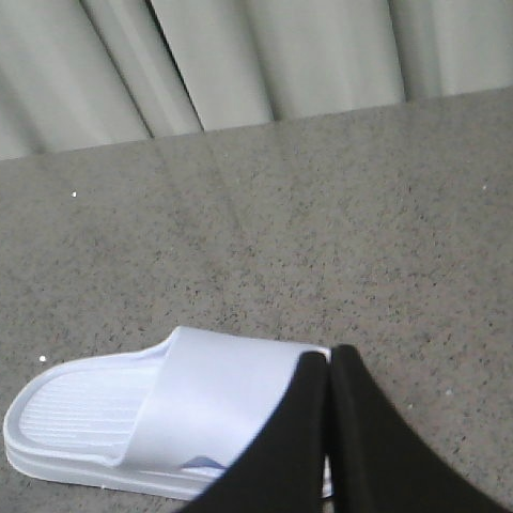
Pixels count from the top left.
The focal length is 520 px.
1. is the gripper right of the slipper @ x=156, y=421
Yes.
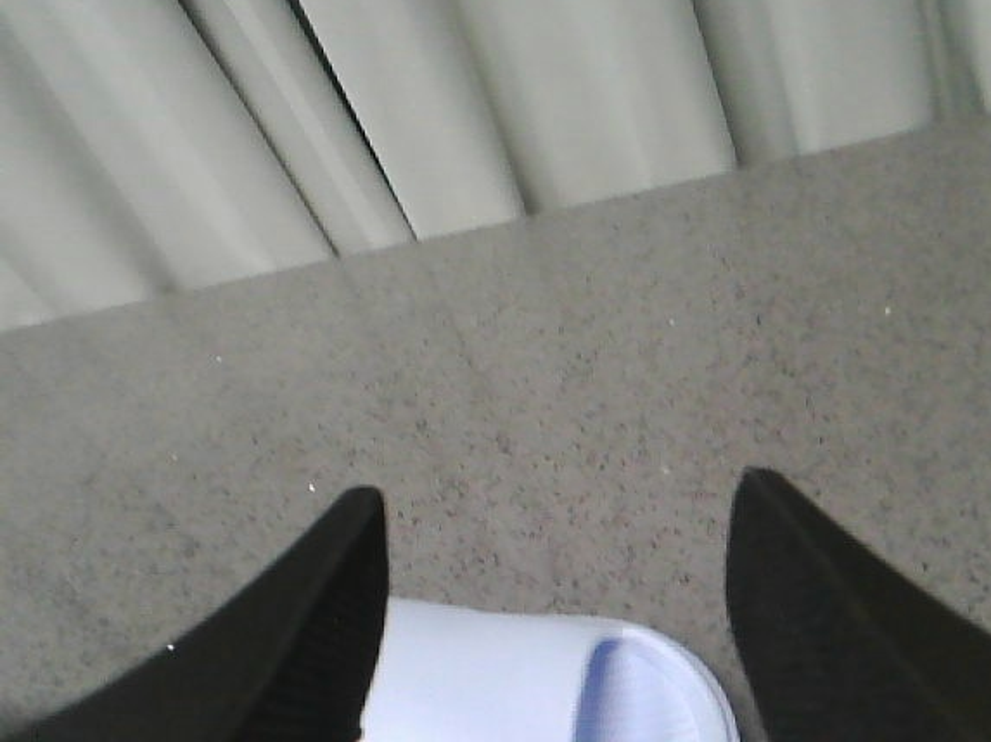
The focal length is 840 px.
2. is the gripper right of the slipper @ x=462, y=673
Yes.
